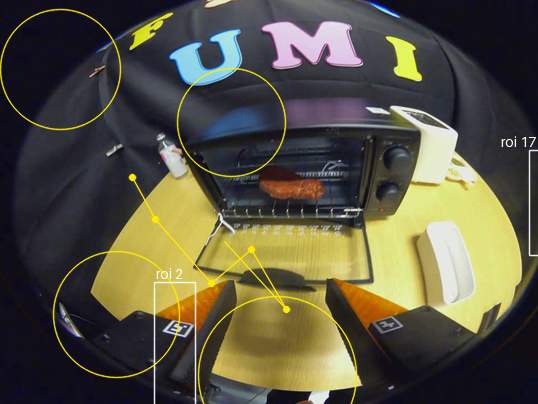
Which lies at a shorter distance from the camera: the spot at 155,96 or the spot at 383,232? spot at 383,232
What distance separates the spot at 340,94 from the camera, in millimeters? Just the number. 549
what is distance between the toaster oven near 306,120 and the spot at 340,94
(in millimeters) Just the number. 544
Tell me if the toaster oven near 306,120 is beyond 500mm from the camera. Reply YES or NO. NO
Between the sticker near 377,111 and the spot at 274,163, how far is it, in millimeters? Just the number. 243
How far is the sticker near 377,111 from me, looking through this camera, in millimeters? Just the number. 212
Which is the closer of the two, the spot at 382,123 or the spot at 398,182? spot at 382,123
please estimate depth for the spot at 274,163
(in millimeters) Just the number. 390
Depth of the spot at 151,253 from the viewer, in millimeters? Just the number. 331
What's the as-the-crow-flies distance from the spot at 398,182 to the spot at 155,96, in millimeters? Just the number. 912
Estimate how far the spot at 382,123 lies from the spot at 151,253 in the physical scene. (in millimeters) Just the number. 490
